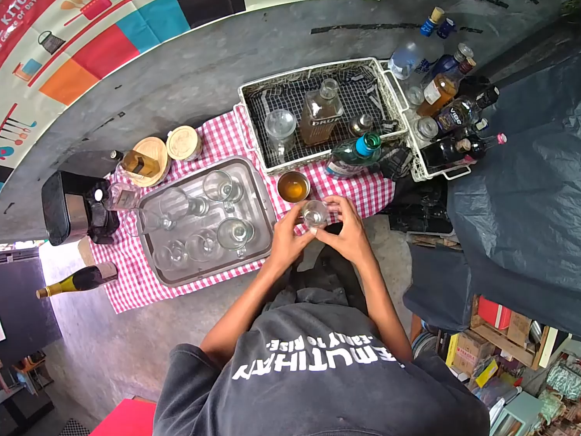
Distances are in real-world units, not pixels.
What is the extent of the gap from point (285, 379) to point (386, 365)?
0.117 meters

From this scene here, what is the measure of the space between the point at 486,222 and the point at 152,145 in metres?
1.130

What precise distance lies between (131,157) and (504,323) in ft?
4.597

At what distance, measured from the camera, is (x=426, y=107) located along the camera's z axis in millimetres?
598

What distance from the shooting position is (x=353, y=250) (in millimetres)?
415

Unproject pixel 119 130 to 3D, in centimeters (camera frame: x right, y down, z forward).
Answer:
(-47.4, -24.2, 50.6)

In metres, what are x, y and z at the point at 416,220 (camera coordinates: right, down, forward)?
(0.583, 0.013, 1.005)

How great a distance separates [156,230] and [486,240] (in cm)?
108.8

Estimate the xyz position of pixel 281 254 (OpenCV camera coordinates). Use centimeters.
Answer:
(-1.8, 6.9, 45.8)

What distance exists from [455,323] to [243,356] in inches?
41.69

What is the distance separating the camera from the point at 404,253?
4.610ft

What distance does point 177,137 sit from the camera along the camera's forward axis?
610 millimetres

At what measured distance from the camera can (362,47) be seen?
0.513 m

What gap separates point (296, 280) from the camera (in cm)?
59.3

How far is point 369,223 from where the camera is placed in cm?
137.4

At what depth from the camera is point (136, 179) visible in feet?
2.054

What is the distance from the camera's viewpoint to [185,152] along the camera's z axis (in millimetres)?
610

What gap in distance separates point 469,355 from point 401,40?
4.304 feet
